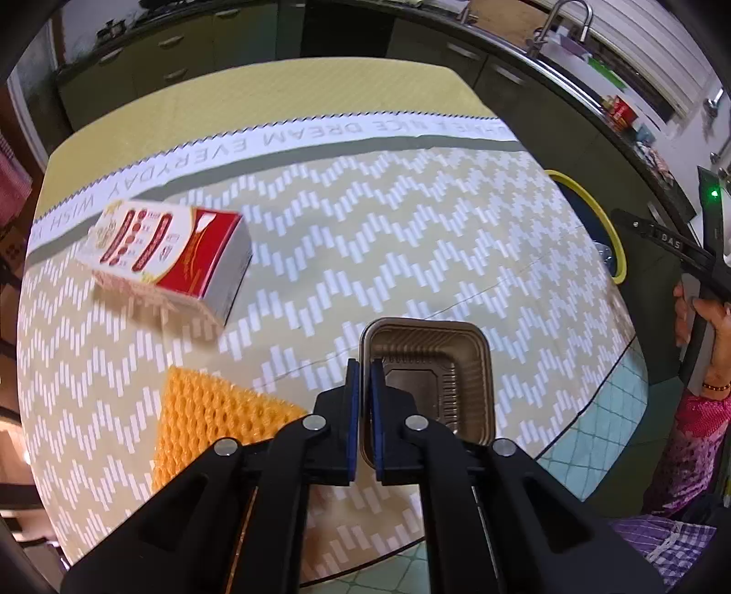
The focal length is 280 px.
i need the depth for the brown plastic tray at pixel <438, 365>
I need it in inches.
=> About 5.1 in from the camera.
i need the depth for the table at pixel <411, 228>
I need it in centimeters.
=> It's roughly 19.3 cm from the lens.
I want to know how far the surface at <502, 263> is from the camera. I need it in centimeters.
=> Roughly 19.7 cm.
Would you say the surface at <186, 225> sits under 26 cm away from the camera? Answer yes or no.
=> yes
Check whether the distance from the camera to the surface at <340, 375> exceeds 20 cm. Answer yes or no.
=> no
